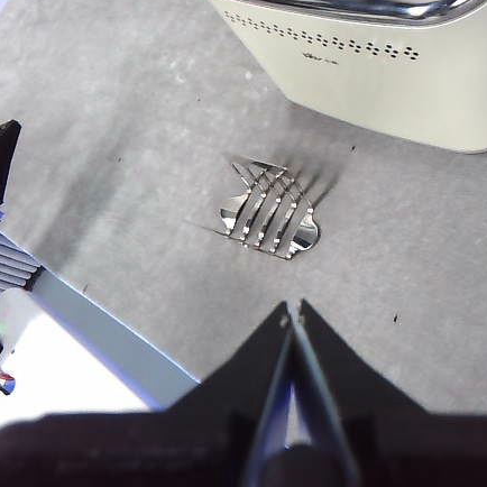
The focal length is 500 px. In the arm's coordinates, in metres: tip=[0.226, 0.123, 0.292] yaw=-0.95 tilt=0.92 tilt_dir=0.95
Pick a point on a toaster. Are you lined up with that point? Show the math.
Toaster: pixel (435, 49)
Going straight down, the gripper lands at: (447, 432)
Error right in the image ≈ 0.038 m, after correcting for the viewing angle (in raw pixels, the point is left of the landing spot)
Error up in the image ≈ 0.193 m
Image right, in the arm's axes = (cos(yaw), sin(yaw)) = (cos(-0.95), sin(-0.95)) = (0.582, -0.813)
Image up, in the arm's axes = (-sin(yaw), cos(yaw)) = (0.813, 0.582)
Move = error right * image right + error up * image up = 0.038 * (0.582, -0.813) + 0.193 * (0.813, 0.582) = (0.179, 0.081) m
New position = tip + move = (0.226, 0.123) + (0.179, 0.081) = (0.405, 0.204) m
Length of the move = sqrt(0.179^2 + 0.081^2) = 0.196 m
Lined up (within 0.02 m)? 0.196 >= 0.02, so no
